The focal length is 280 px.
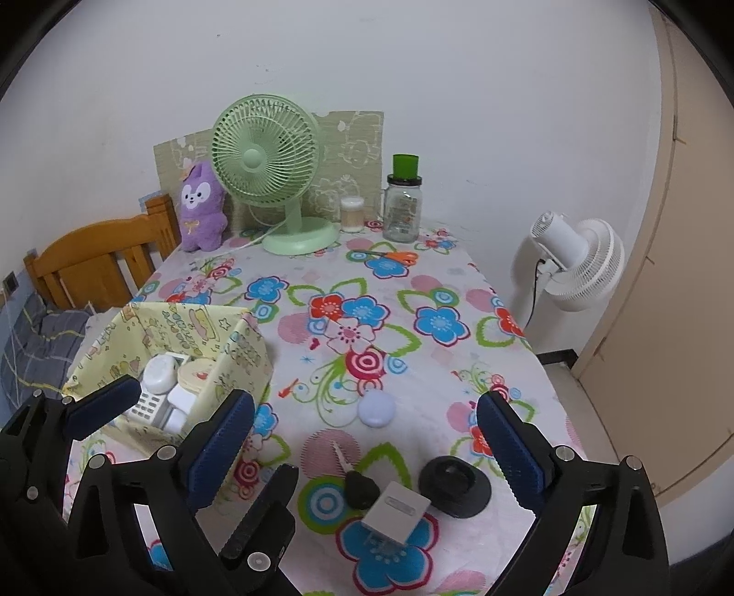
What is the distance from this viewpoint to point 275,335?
37.1 cm

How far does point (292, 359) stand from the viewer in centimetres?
33.8

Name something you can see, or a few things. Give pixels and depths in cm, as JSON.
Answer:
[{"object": "round pale puck", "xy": [377, 410], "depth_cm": 27.9}, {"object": "cream round case", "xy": [195, 374], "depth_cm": 25.5}, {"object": "flower-print table", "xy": [349, 293], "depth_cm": 44.8}, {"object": "white fan", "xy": [574, 256], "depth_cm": 57.6}, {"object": "black round disc", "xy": [455, 491], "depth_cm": 20.2}, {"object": "black key fob", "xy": [361, 488], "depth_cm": 21.4}]

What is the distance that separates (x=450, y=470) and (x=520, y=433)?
17.9cm

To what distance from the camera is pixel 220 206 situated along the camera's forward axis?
57.0 cm

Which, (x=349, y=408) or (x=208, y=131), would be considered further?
(x=208, y=131)

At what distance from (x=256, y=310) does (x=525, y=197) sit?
29.79 inches

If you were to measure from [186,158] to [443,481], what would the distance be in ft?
2.68

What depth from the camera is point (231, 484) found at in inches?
8.33

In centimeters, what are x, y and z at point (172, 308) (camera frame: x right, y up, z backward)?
(-22.0, 0.7, -26.9)

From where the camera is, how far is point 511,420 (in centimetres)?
8.4

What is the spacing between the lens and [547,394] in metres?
0.29

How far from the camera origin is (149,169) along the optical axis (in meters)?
0.52

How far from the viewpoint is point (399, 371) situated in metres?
0.33

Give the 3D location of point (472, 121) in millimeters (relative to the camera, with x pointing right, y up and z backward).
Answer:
(264, 472, -538)

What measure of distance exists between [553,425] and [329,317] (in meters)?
0.33

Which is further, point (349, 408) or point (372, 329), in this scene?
point (372, 329)

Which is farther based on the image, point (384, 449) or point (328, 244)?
point (328, 244)
